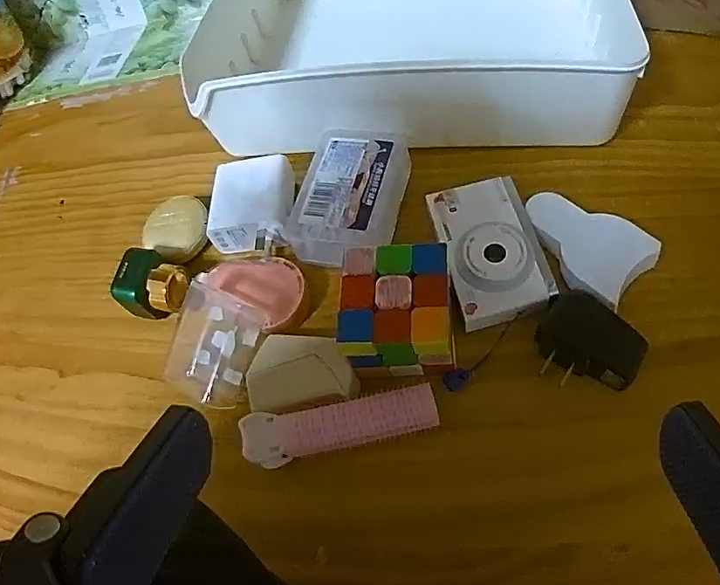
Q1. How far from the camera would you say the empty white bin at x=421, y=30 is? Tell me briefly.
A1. 42.9cm or so.

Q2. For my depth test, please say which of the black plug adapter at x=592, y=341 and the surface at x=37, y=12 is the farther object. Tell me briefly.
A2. The surface at x=37, y=12 is the more distant one.

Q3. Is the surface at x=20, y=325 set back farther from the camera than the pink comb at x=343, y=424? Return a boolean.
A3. True

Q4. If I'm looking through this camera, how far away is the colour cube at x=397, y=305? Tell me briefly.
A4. Approximately 26.0cm.

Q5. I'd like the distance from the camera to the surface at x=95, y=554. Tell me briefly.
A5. I'd estimate 6.9cm.

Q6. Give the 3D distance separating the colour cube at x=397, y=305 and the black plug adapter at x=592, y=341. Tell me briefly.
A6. The distance is about 10.4cm.

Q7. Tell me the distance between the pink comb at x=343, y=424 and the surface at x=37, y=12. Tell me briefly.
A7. That's roughly 62.4cm.

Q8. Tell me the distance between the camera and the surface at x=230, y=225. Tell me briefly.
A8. 33.4cm, roughly.

